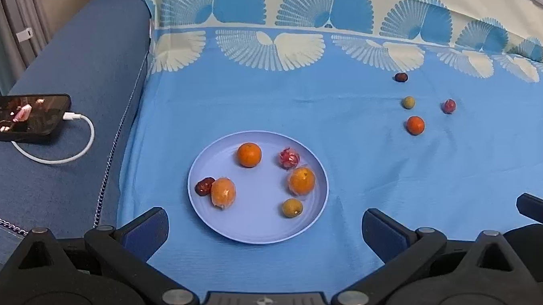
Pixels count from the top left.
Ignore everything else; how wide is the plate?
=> About 7.9 inches.
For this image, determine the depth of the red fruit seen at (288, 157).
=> About 17.7 inches.
